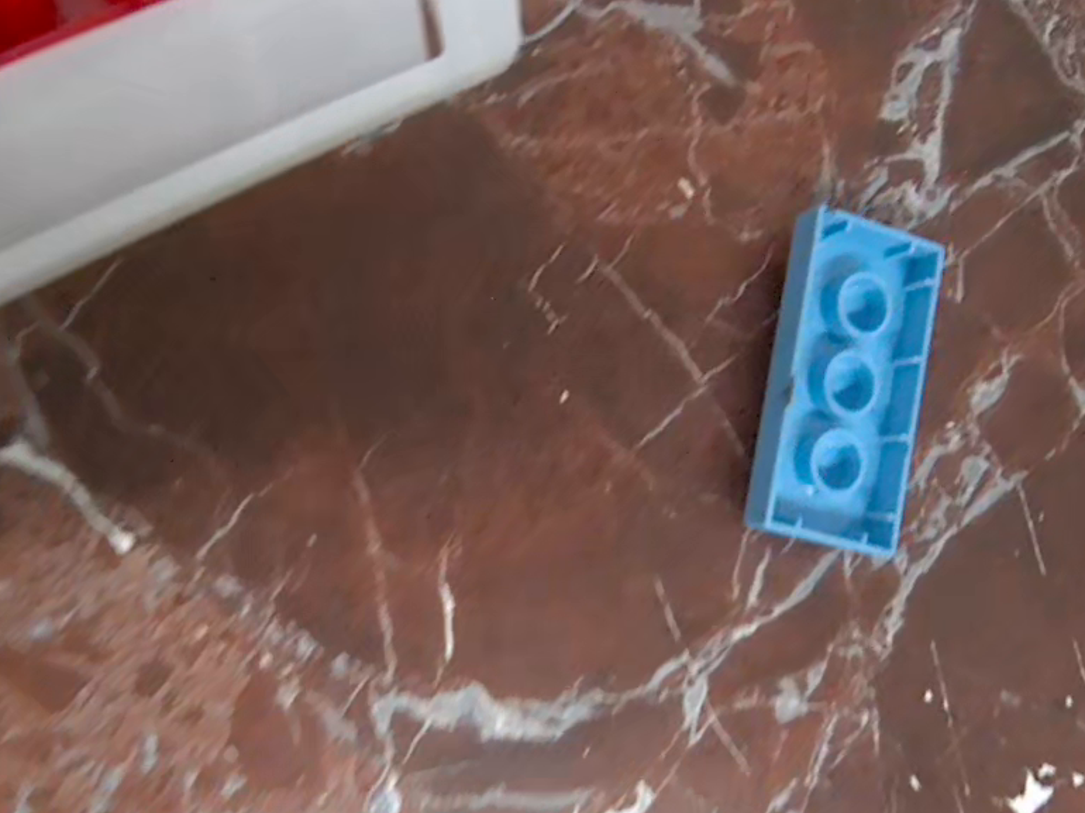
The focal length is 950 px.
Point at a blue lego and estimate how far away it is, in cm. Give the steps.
Pixel: (850, 358)
Edges: (818, 542), (875, 223)
Span in pixels = √((875 − 818)² + (542 − 223)²) = 324 px
Physical span ≈ 6.6 cm
Distance = focal length × physical span ÷ span in pixels = 950 × 6.6 ÷ 324 = 19.4 cm
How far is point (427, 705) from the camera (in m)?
0.186
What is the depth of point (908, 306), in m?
0.206
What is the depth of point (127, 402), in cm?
17.2
